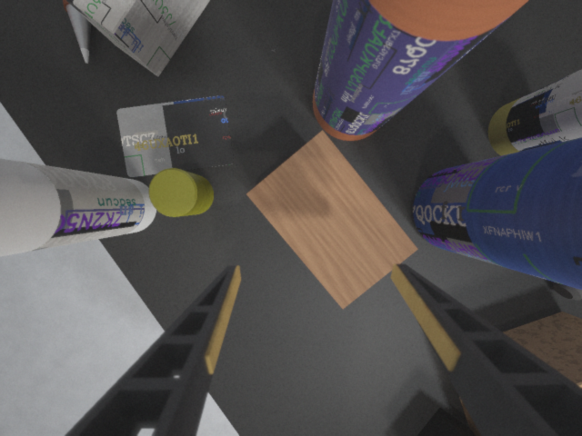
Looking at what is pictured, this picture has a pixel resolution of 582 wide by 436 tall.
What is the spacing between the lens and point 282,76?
0.176 m

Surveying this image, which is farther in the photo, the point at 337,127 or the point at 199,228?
the point at 199,228

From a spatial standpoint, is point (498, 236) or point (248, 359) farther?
point (248, 359)

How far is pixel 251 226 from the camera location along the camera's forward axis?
0.183 metres

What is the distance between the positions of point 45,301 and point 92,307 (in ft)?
0.592

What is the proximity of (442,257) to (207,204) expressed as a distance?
19.5 cm

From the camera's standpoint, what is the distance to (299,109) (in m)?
0.178

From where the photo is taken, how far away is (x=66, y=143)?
17.9 cm

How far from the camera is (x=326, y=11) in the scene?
174mm

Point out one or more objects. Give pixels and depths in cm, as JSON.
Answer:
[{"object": "card", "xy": [175, 135], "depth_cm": 17.8}, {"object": "bottle", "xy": [66, 206], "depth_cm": 10.9}, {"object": "can", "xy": [510, 211], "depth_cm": 9.9}, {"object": "block", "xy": [332, 220], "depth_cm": 13.2}, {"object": "cylinder", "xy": [180, 193], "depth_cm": 14.7}]

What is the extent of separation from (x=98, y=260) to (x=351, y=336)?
1.021 meters

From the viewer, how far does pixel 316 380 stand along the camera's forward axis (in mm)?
192

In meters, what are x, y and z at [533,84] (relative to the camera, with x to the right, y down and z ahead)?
(0.192, -0.106, 0.178)

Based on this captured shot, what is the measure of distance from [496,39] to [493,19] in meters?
0.174

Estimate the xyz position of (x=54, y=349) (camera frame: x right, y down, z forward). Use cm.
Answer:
(-91.8, 50.9, 86.8)

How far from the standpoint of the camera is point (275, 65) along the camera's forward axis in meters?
0.176

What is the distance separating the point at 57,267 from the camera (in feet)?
2.783
